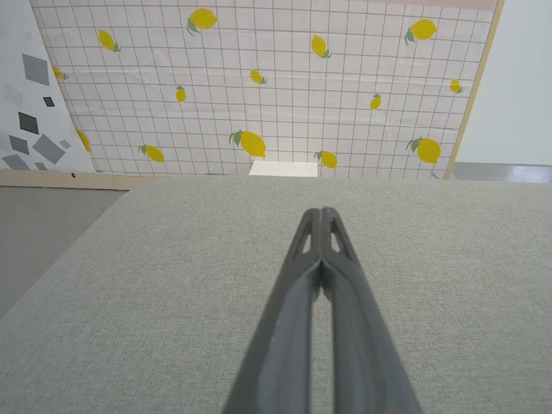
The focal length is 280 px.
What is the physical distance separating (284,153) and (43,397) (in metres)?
0.838

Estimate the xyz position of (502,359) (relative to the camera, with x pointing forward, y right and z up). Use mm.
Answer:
(197, 175, -119)

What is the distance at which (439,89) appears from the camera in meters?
0.781

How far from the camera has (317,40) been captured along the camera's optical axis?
753 mm

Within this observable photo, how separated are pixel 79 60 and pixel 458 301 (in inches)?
43.18

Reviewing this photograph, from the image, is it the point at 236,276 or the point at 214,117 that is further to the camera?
the point at 214,117

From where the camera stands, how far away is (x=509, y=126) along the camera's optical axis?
3.191 feet

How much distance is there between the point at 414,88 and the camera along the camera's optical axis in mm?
789

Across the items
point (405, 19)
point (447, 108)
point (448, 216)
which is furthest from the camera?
point (447, 108)

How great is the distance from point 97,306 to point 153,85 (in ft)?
2.584

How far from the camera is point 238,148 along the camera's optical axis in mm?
975

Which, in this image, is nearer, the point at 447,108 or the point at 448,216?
the point at 448,216

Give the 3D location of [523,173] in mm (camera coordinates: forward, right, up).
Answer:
(1077, 1065, 142)

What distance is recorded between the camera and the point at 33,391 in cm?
22.0

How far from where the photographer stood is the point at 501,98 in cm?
92.0

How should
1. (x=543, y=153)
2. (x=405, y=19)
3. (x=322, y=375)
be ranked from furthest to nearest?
(x=543, y=153) > (x=405, y=19) > (x=322, y=375)

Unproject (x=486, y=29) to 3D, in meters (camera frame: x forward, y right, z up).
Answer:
(0.678, 0.575, 0.491)

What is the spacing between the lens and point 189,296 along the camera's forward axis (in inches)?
10.82

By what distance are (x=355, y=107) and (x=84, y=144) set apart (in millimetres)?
927

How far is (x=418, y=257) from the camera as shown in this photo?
0.946 feet

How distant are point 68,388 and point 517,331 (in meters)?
0.354

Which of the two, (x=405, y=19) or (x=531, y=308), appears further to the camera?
(x=405, y=19)

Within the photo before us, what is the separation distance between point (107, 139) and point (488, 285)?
1.132 meters
